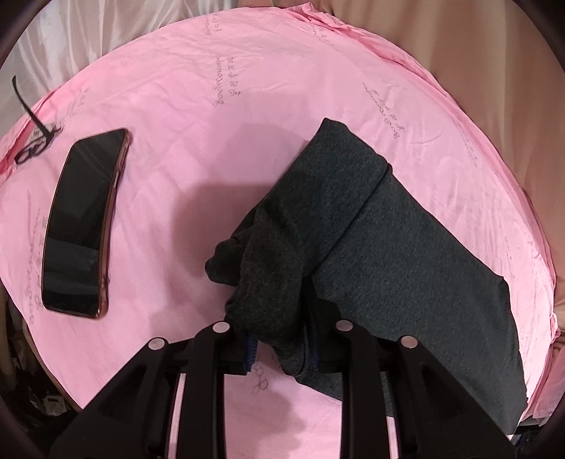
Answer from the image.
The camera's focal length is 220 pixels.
Is distance camera to point (321, 270) smaller than 0.2 m? (Y/N)
Y
How do point (139, 236) and point (190, 160) compare, which is closer to the camera?
point (139, 236)
Let me know the depth of point (285, 401). (Unit: m)
approx. 0.11 m
